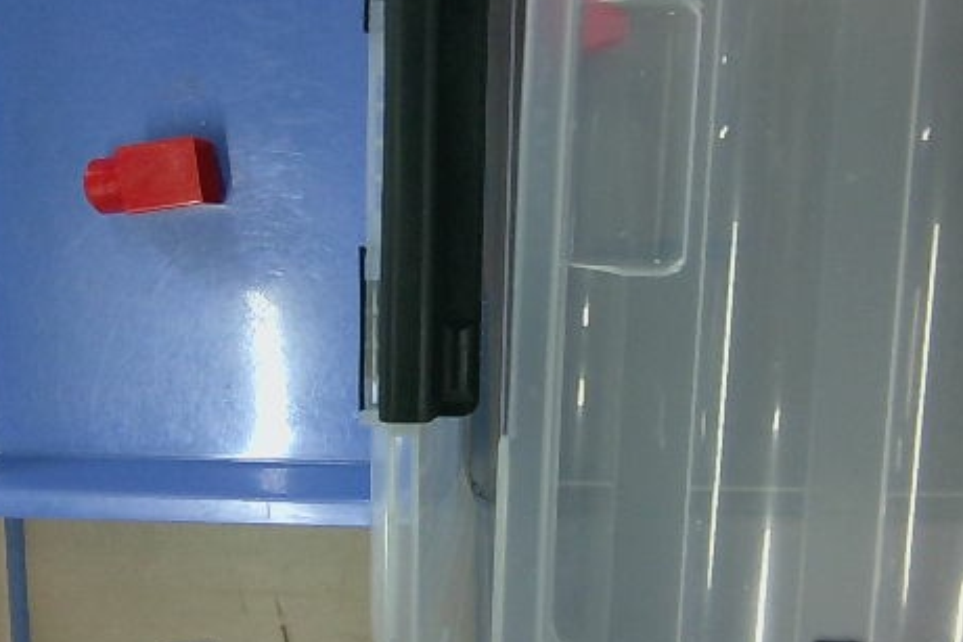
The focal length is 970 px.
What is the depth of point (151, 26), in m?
0.470
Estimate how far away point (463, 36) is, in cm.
30.2
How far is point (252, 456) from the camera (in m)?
0.489
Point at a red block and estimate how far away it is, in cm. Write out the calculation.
Pixel: (158, 174)
Opposite edges: (83, 184), (218, 167)
Apparent size = √((218 - 83)² + (184 - 167)²) = 136 px
Real size ≈ 6.3 cm
Distance = focal length × real size / apparent size = 970 × 6.3 / 136 = 44.9 cm
